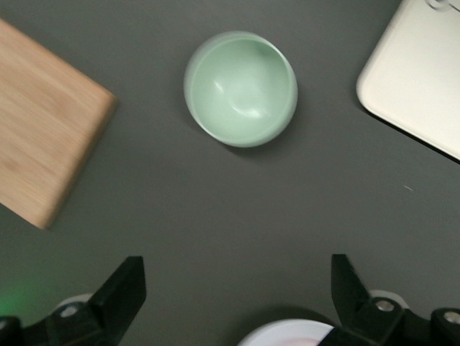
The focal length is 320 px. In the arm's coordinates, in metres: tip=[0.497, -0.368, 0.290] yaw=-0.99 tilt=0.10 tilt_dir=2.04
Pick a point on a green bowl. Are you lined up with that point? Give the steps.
Green bowl: pixel (240, 89)
Going straight down, the gripper lands at: (273, 182)
Gap right in the picture: about -0.044 m
Gap up in the picture: about 0.132 m
Picture right, in the arm's axes = (cos(yaw), sin(yaw)) = (cos(-0.99), sin(-0.99)) = (0.549, -0.836)
Picture up, in the arm's axes = (-sin(yaw), cos(yaw)) = (0.836, 0.549)
Move = gap right * picture right + gap up * picture up = -0.044 * (0.549, -0.836) + 0.132 * (0.836, 0.549) = (0.086, 0.109) m
Goal = tip + move = (0.497, -0.368) + (0.086, 0.109) = (0.583, -0.259) m
Length of the move = sqrt(0.086^2 + 0.109^2) = 0.139 m
Lined up (within 0.02 m)? 0.139 >= 0.02, so no
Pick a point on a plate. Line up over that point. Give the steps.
Plate: pixel (281, 335)
Going straight down, the gripper lands at: (273, 182)
Gap right in the picture: about 0.008 m
Gap up in the picture: about -0.215 m
Picture right, in the arm's axes = (cos(yaw), sin(yaw)) = (cos(-0.99), sin(-0.99)) = (0.549, -0.836)
Picture up, in the arm's axes = (-sin(yaw), cos(yaw)) = (0.836, 0.549)
Move = gap right * picture right + gap up * picture up = 0.008 * (0.549, -0.836) + (-0.215) * (0.836, 0.549) = (-0.175, -0.125) m
Goal = tip + move = (0.497, -0.368) + (-0.175, -0.125) = (0.322, -0.493) m
Length of the move = sqrt((-0.175)^2 + (-0.125)^2) = 0.215 m
Lined up already (within 0.02 m)? 0.215 >= 0.02, so no
